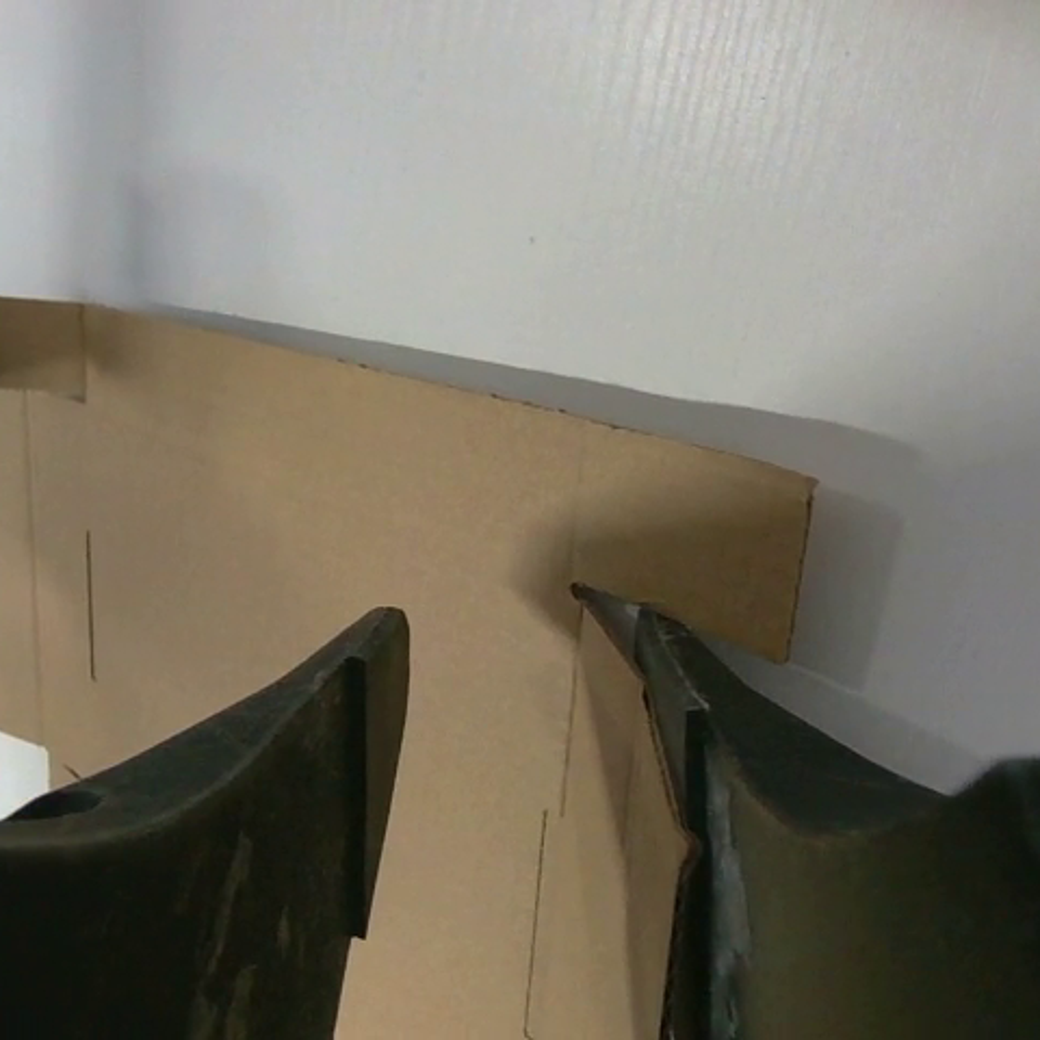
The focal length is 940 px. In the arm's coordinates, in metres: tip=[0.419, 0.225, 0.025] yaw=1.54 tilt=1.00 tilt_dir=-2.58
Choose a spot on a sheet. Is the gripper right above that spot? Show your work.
Sheet: at (271, 521)
Going straight down, the gripper lands at: (578, 619)
Offset right in the image ≈ -0.090 m
Offset up in the image ≈ 0.010 m
Image right, in the arm's axes = (cos(yaw), sin(yaw)) = (cos(1.54), sin(1.54)) = (0.031, 1.000)
Image up, in the arm's axes = (-sin(yaw), cos(yaw)) = (-1.000, 0.031)
Move = offset right * image right + offset up * image up = -0.090 * (0.031, 1.000) + 0.010 * (-1.000, 0.031) = (-0.013, -0.090) m
New position = tip + move = (0.419, 0.225) + (-0.013, -0.090) = (0.406, 0.135) m
Distance to move = sqrt((-0.013)^2 + (-0.090)^2) = 0.091 m
Lined up (within 0.02 m)? 0.091 >= 0.02, so no
